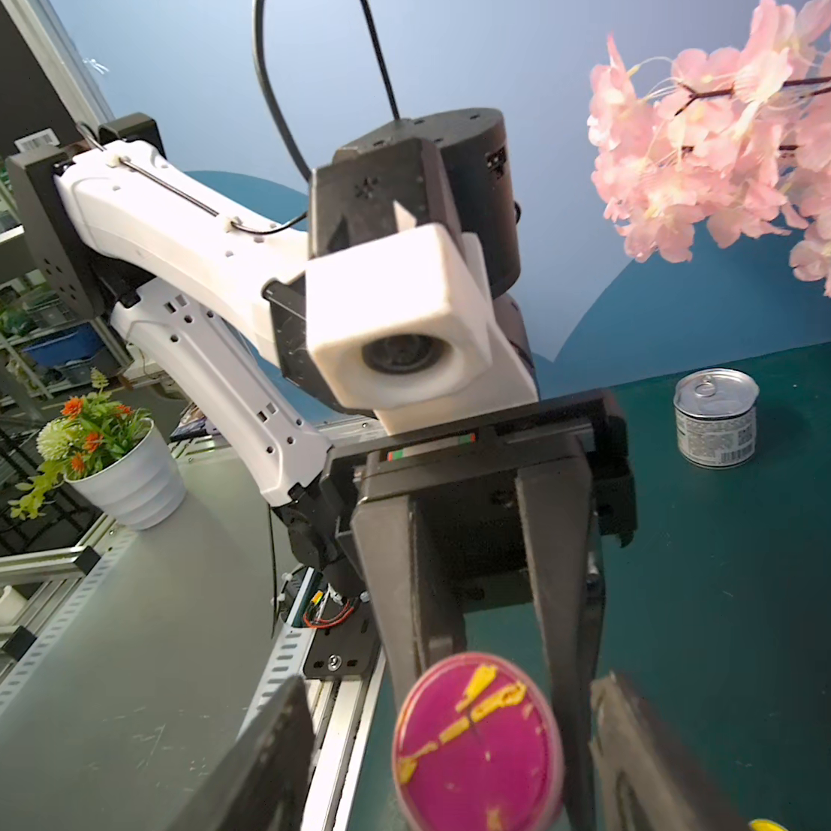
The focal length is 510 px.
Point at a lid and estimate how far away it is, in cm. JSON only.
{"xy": [476, 757], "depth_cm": 9.5}
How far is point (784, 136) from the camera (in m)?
0.285
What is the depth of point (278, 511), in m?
0.470
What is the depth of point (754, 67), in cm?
27.9
